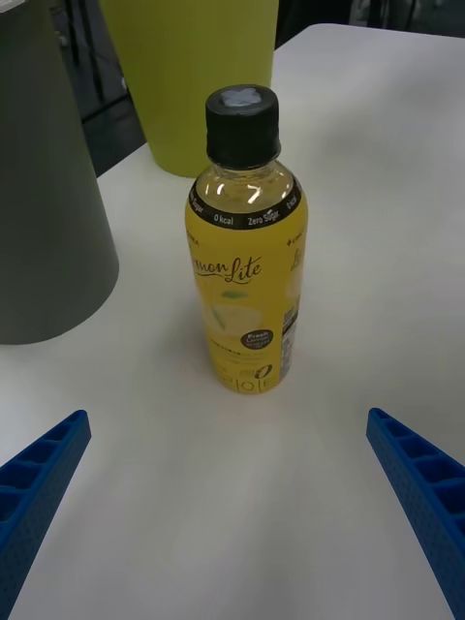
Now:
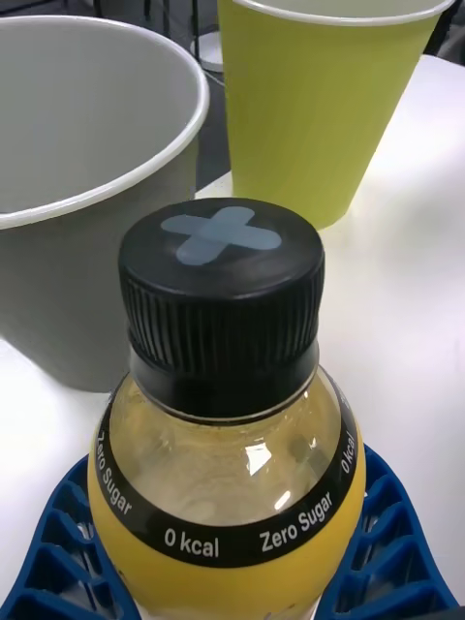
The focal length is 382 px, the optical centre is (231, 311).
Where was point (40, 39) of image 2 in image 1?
out of view
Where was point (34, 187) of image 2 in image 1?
out of view
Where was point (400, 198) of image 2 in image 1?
[312, 133]
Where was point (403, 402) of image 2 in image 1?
[335, 293]
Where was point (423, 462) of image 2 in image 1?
[361, 339]
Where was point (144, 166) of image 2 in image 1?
out of view
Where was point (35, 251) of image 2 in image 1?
out of view
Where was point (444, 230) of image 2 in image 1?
[356, 150]
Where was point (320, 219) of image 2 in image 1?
hidden
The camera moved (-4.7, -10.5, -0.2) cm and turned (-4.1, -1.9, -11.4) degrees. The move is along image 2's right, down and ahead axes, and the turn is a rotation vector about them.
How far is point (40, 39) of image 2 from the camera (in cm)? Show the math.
Same point in image 1: out of view, so can't triangulate
Depth: about 26.8 cm
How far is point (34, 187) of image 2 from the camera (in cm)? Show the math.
Same point in image 1: out of view, so can't triangulate
Depth: about 33.0 cm
